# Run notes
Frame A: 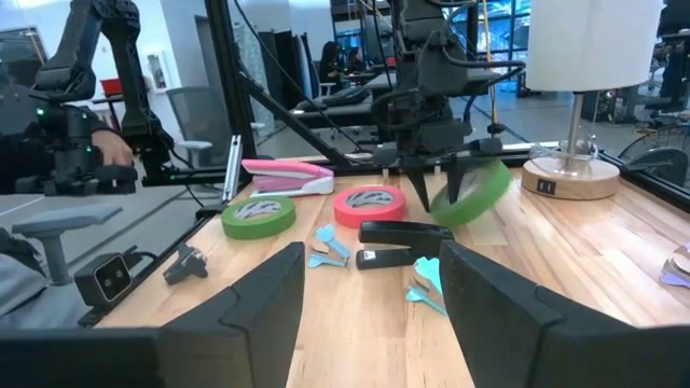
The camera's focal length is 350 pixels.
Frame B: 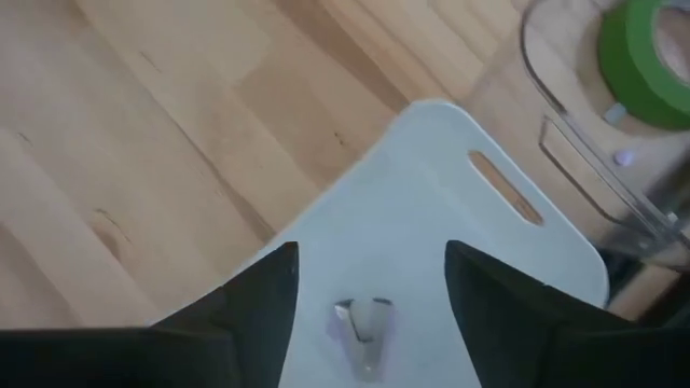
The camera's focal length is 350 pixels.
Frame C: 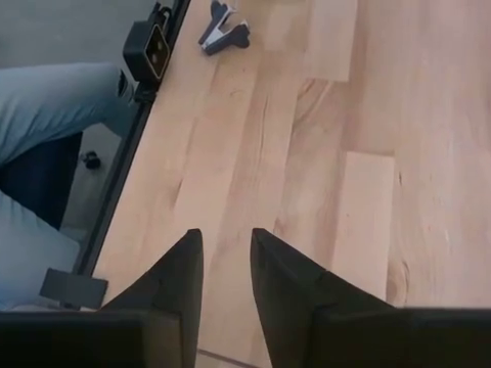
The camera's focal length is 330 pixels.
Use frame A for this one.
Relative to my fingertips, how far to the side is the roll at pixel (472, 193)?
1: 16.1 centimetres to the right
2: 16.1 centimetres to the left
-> 1
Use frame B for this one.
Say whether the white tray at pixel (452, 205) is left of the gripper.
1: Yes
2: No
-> 2
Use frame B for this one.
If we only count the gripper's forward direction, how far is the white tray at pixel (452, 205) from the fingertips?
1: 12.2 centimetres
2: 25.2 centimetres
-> 1
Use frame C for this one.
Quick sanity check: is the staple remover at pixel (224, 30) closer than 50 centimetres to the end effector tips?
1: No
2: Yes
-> 2
